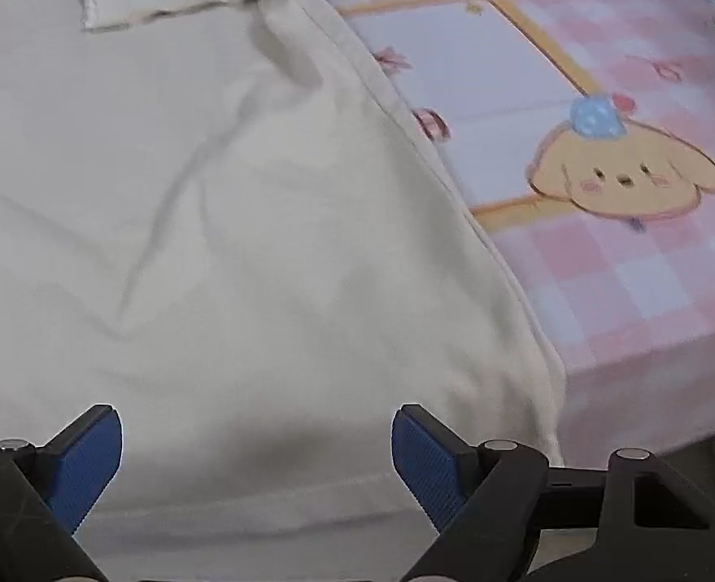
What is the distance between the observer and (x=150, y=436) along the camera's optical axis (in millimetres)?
186

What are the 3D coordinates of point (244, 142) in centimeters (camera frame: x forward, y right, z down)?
(27.1, -5.1, -6.9)

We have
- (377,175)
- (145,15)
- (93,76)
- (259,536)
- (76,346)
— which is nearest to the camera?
(259,536)

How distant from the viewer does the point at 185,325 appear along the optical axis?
0.213 metres

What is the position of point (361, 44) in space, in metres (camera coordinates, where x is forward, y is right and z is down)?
(0.318, 0.006, -0.136)

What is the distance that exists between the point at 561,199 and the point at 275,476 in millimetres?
160

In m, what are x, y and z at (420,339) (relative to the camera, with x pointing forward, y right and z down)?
(0.200, 0.021, 0.016)

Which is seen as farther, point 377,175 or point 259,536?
point 377,175

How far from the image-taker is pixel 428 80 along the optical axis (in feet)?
1.002

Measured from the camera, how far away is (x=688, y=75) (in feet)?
1.006

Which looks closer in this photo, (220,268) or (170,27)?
(220,268)

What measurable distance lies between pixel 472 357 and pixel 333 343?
0.047 meters

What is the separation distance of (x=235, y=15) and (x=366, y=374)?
28.3 centimetres

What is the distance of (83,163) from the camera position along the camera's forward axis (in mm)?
277

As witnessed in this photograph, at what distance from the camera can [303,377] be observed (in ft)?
0.647

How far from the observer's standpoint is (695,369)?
8.28 inches

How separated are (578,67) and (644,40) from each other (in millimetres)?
71

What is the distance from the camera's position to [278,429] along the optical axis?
18.8cm

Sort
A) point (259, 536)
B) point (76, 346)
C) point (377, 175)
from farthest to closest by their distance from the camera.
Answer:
point (377, 175) > point (76, 346) > point (259, 536)

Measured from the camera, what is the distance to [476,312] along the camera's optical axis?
7.94 inches

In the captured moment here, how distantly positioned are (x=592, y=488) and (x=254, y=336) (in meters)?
0.145

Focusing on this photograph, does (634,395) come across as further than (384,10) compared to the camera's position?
No

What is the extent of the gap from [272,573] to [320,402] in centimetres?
6.1
